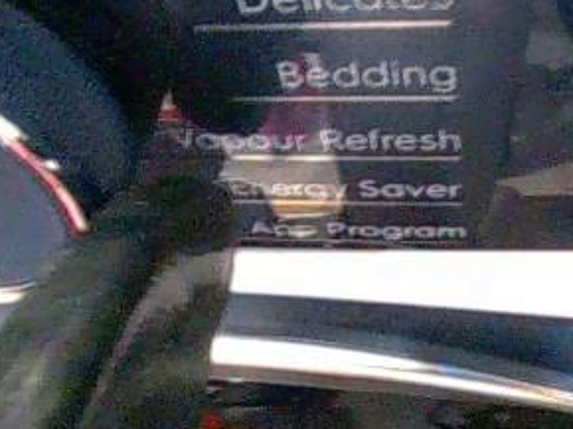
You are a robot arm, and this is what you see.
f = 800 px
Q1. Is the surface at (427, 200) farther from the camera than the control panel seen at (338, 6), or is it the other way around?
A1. Looks like the surface at (427, 200).

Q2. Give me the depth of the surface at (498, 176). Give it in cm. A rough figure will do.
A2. 10 cm or so.

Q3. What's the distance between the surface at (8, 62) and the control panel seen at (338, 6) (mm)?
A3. Looks like 34 mm.

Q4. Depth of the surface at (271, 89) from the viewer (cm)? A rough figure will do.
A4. About 9 cm.

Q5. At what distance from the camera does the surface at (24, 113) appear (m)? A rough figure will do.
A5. The depth is 0.09 m.

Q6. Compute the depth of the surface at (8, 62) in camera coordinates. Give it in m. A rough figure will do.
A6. Depth: 0.09 m.

